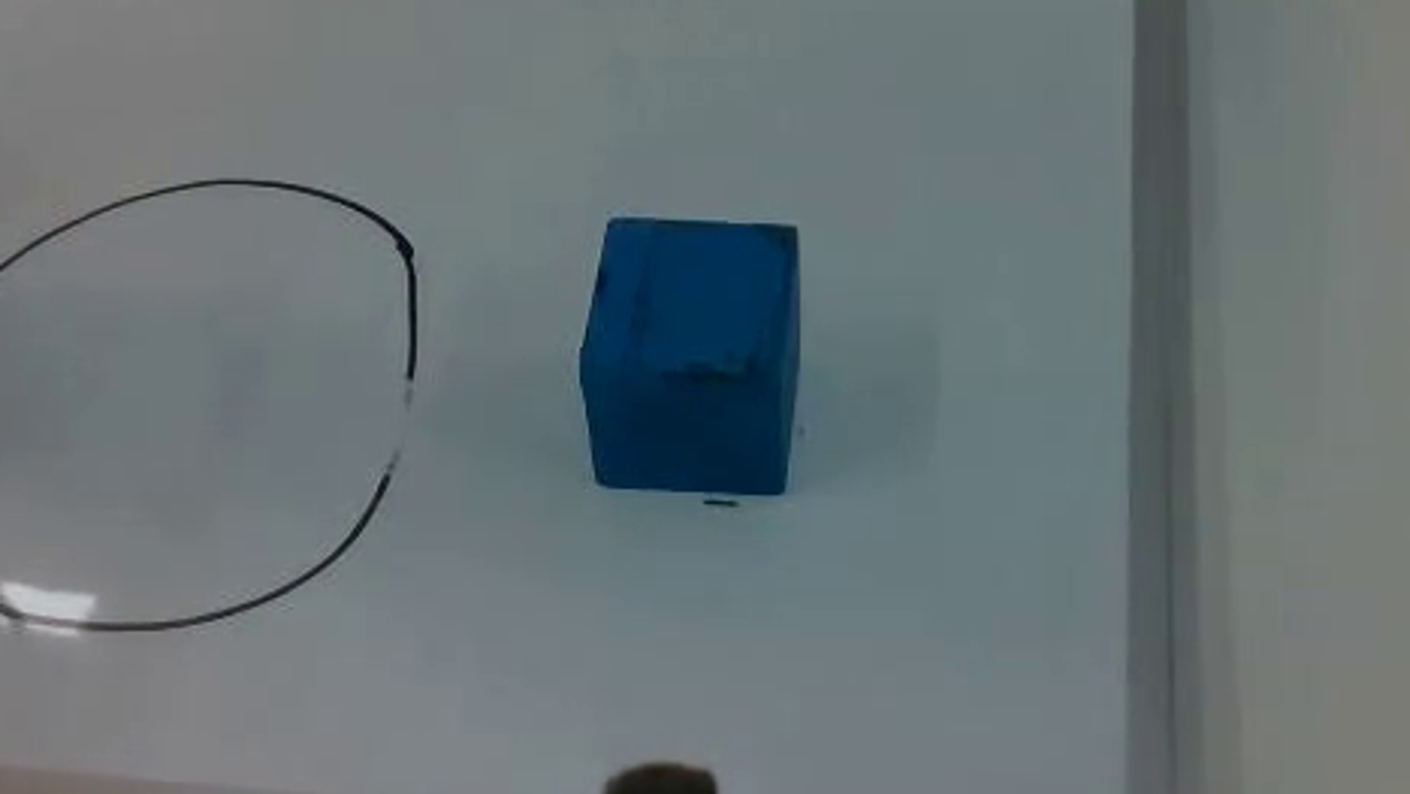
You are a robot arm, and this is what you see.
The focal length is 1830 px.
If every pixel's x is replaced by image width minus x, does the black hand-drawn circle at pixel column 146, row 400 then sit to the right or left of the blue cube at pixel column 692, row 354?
Right.
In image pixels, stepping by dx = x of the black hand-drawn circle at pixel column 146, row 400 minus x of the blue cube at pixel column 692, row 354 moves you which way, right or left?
Left.
